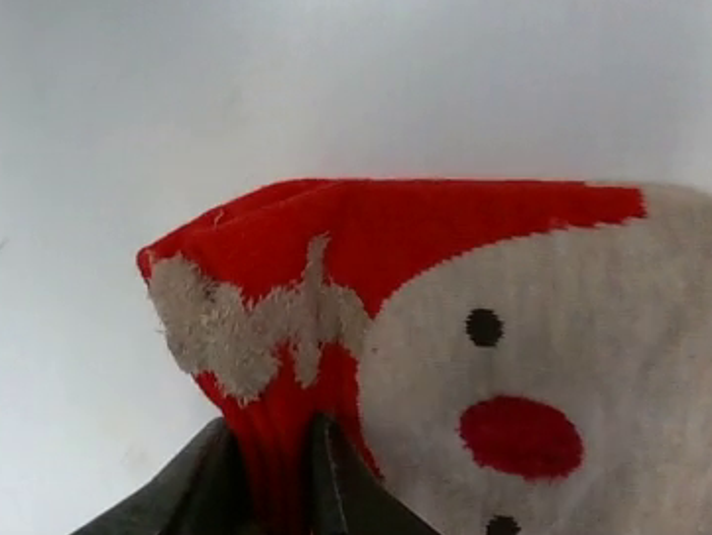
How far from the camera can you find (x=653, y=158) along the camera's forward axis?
125mm

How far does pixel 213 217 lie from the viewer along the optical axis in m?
0.132

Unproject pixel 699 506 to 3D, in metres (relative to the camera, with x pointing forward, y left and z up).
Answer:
(0.132, -0.058, -0.041)

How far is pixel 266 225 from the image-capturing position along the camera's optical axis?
0.124 meters

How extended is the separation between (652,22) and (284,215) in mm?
62

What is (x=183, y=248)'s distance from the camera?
4.94 inches

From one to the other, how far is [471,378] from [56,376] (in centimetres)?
10.0

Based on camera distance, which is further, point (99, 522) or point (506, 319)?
point (506, 319)

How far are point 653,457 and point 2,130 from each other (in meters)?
0.141

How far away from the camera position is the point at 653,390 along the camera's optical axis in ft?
0.421

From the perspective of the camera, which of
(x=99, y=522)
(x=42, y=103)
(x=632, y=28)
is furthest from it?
(x=42, y=103)

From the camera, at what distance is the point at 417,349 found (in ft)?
0.430

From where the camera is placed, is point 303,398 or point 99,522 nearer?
point 99,522

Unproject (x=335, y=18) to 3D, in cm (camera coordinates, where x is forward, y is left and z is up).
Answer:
(13.4, 0.4, 4.1)

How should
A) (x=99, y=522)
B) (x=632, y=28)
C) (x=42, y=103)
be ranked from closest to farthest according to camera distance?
(x=99, y=522)
(x=632, y=28)
(x=42, y=103)

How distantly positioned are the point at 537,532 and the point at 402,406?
0.034m

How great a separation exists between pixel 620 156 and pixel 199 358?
0.074 m

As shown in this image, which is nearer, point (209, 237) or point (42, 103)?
point (209, 237)

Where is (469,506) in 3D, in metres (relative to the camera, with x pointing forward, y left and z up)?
(0.137, -0.020, -0.043)

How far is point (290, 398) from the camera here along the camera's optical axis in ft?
0.421

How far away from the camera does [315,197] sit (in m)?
0.126

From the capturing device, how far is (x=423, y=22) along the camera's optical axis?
12.9cm

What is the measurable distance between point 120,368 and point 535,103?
4.04 inches
